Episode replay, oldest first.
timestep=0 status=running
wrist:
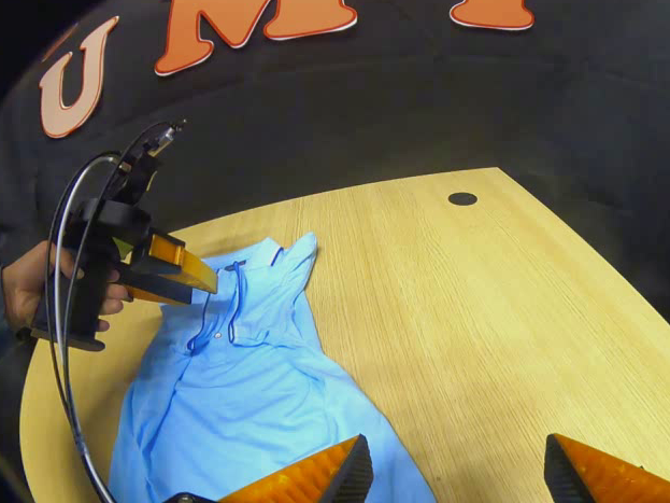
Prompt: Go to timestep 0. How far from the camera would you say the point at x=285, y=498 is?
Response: 9 cm.

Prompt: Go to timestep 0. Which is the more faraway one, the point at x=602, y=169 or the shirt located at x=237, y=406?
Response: The point at x=602, y=169.

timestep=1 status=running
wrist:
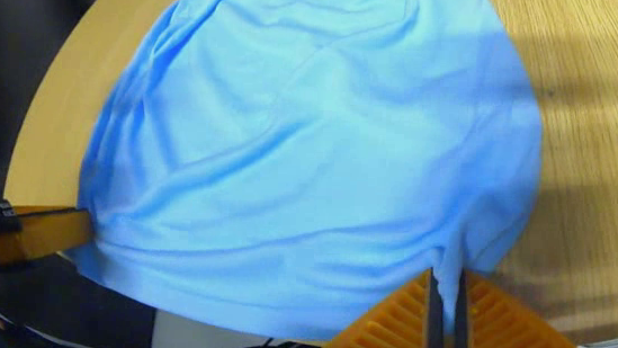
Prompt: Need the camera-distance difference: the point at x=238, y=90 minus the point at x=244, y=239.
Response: 5 cm.

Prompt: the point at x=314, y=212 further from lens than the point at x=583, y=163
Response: Yes.

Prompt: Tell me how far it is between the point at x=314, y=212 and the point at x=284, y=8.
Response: 18 cm.

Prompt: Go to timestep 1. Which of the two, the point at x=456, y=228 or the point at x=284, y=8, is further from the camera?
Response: The point at x=284, y=8.

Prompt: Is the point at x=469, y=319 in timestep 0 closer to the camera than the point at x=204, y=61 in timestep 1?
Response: No.

